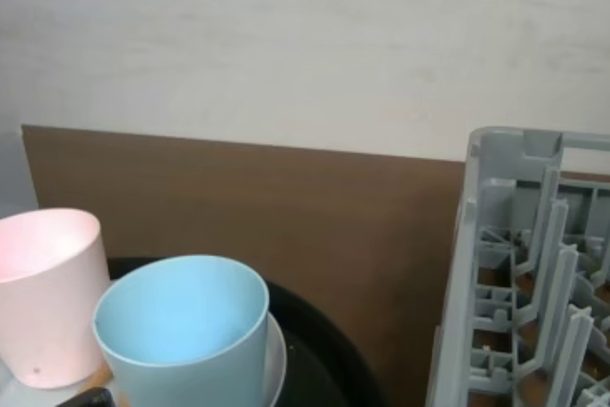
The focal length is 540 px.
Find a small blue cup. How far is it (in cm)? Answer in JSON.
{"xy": [182, 314], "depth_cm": 27.8}
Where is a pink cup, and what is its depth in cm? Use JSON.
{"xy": [40, 278], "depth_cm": 26.3}
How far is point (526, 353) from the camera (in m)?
0.332
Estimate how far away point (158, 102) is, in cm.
66.1
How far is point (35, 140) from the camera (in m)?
0.673
